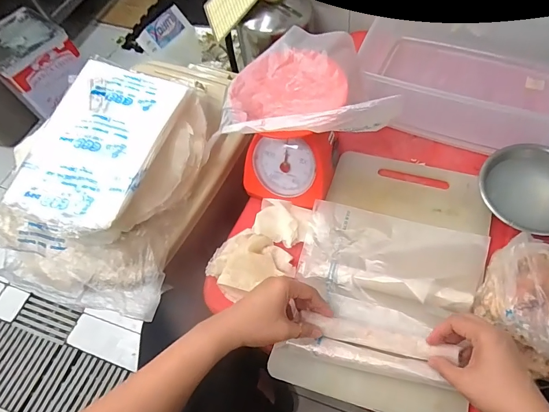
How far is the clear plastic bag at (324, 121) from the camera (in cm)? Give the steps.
Edge pixels: (222, 108), (402, 98)
True size ≈ 25.8 cm
Size in the image = √((402 − 222)² + (108 − 98)²) = 180 px
Focal length ≈ 370 px
Depth = focal length × true size / size in the image = 370 × 25.8 / 180 = 53.0 cm
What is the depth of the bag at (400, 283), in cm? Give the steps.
Edge pixels: (296, 272), (469, 310)
True size ≈ 24.5 cm
Size in the image = √((469 − 296)² + (310 − 272)²) = 177 px
Depth = focal length × true size / size in the image = 370 × 24.5 / 177 = 51.2 cm
